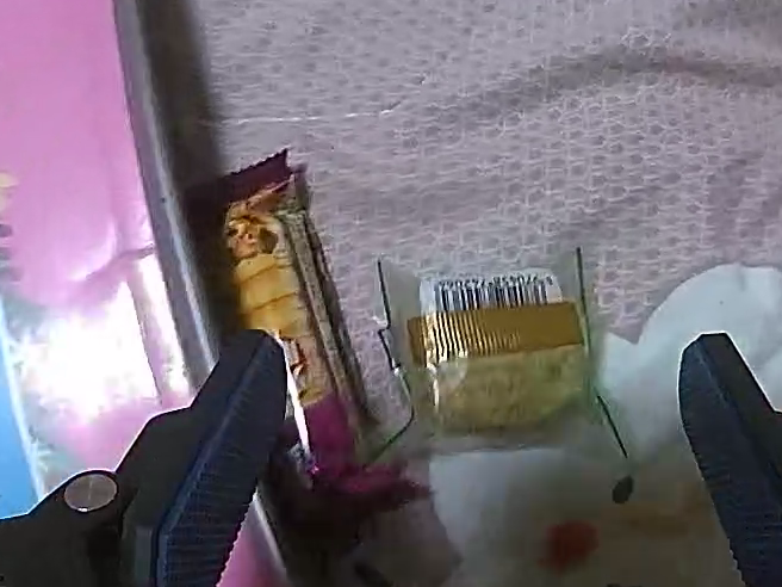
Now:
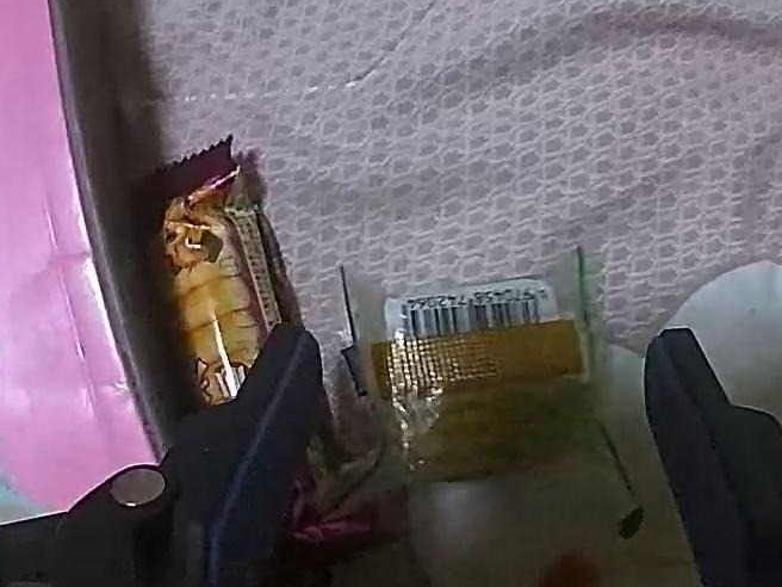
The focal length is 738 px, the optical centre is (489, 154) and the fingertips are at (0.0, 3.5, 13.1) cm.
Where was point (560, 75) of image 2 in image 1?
[562, 106]
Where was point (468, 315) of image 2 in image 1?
[489, 295]
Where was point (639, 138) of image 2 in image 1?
[627, 159]
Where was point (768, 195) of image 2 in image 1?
[737, 208]
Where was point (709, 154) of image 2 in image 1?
[686, 172]
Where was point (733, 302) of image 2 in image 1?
[708, 297]
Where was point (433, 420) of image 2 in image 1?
[459, 379]
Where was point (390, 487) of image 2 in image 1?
[415, 448]
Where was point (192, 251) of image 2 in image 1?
[251, 245]
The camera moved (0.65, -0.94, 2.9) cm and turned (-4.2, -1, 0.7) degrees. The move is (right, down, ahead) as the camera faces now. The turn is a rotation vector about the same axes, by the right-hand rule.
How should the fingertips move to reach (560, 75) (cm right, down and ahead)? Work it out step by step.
Match in image 1: (562, 106)
Lens distortion: small
Corrected for the turn = (562, 106) rotated by (4.2, 1, -0.7) degrees = (575, 50)
Parallax in y = 50 - 75 = -25 px
Pixels from centre = 50 - 154 = -104 px
Depth = (focal length * move down - pixels from centre * move ahead) / parallax = (738 * (-0.94) - (-104) * 2.9) / (-25) = (-693.72 - (-301.6)) / (-25) = -392.12 / (-25) = 15.7 cm
Right of the camera = (x - centre x) * depth / focal length = (560 - 489) * 15.7 / 738 = 1.5 cm
Down from the camera = (y - centre y) * depth / focal length = (75 - 154) * 15.7 / 738 = -1.7 cm
From the fingertips = (right, down, depth) - fingertips = (1.5, -1.7, 15.7) - (0.0, 3.5, 13.1) = (1.5, -5.2, 2.6) cm
Would closing now pinch that exact spot? no
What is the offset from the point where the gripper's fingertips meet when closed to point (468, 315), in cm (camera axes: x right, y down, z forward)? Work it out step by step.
Match in image 1: (489, 295)
Lens distortion: small
Corrected for the turn = (489, 295) rotated by (4.2, 1, -0.7) degrees = (503, 240)
Parallax in y = 240 - 315 = -75 px
Pixels from centre = 240 - 154 = 86 px
Depth = (focal length * move down - pixels from centre * move ahead) / parallax = (738 * (-0.94) - 86 * 2.9) / (-75) = (-693.72 - 249.4) / (-75) = -943.12 / (-75) = 12.6 cm
Right of the camera = (x - centre x) * depth / focal length = (468 - 489) * 12.6 / 738 = -0.4 cm
Down from the camera = (y - centre y) * depth / focal length = (315 - 154) * 12.6 / 738 = 2.7 cm
From the fingertips = (right, down, depth) - fingertips = (-0.4, 2.7, 12.6) - (0.0, 3.5, 13.1) = (-0.4, -0.8, -0.5) cm
Would closing now pinch that exact spot? yes
